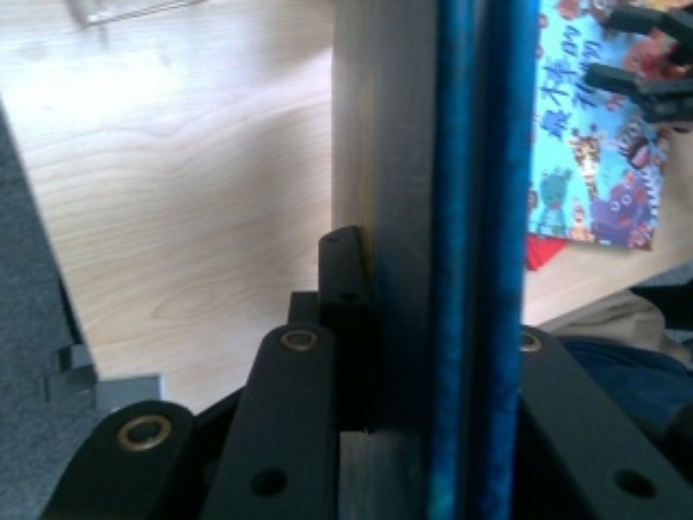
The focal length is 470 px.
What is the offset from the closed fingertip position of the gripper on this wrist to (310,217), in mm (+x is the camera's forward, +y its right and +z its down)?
(260, -35, -35)

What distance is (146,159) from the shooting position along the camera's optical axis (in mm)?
324

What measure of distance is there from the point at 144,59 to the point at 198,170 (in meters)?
0.082

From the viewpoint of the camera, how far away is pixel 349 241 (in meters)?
0.119

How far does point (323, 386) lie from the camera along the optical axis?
0.066 m

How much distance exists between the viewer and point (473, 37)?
47 millimetres

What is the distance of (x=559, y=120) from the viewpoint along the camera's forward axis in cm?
42.4

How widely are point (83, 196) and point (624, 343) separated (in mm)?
542

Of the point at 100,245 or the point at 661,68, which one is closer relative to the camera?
the point at 100,245

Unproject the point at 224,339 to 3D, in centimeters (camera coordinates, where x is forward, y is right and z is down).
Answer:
(35.6, -9.4, 6.0)

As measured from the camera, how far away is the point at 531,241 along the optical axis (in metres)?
0.443

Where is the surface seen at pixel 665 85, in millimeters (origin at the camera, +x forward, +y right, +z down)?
(393, 264, -144)

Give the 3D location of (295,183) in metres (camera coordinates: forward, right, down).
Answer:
(0.364, -0.040, -0.060)

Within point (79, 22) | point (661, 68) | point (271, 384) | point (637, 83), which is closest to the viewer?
point (271, 384)

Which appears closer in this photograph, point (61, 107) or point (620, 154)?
point (61, 107)

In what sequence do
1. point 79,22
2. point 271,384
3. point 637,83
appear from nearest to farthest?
point 271,384 < point 79,22 < point 637,83

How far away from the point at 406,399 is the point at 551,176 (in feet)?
1.363

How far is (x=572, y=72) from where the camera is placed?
424 millimetres

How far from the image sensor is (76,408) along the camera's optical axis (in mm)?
907

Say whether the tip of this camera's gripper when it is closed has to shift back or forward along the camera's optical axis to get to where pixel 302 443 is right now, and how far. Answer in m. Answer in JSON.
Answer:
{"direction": "back", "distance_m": 0.056}

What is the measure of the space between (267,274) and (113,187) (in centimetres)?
12.5

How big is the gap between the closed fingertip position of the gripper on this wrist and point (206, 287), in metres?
0.262

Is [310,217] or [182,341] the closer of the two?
[182,341]

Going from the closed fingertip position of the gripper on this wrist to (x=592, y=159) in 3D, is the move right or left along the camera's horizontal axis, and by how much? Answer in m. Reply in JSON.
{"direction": "right", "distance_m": 0.222}

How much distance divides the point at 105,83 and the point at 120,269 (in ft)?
0.416

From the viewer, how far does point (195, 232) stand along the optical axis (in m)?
0.341

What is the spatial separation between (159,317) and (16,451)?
80.3 centimetres
